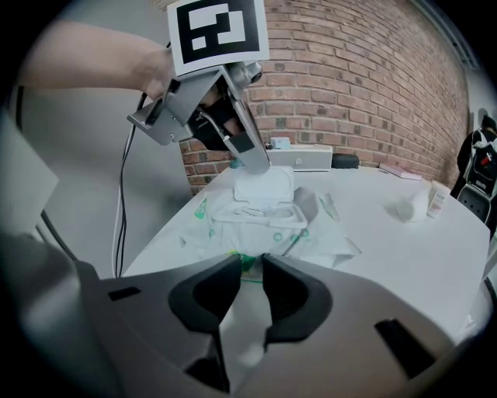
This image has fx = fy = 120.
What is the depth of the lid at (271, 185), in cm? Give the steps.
Real span ≈ 8.3 cm
Edge pixels: (234, 185), (293, 185)
Apparent span = 293 - 234 = 59 px
Distance = focal length * real span / apparent span = 120 * 8.3 / 59 = 16.9 cm
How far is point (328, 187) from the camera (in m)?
0.254
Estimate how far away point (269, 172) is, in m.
0.157
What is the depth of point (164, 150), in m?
0.340
